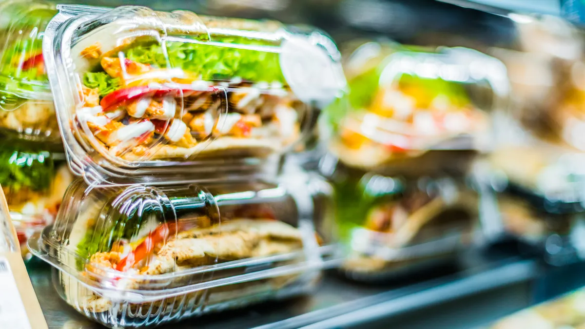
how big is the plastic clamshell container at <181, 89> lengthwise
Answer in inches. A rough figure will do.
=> about 7 inches
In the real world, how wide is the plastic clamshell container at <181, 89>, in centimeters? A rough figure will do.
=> about 10 centimeters
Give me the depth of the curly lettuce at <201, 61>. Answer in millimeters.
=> about 432 millimeters
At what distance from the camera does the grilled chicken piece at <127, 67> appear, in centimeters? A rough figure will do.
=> about 39 centimeters
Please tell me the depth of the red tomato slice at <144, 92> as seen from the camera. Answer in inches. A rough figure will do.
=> about 15 inches
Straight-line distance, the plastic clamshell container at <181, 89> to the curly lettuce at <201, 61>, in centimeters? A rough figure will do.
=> about 3 centimeters
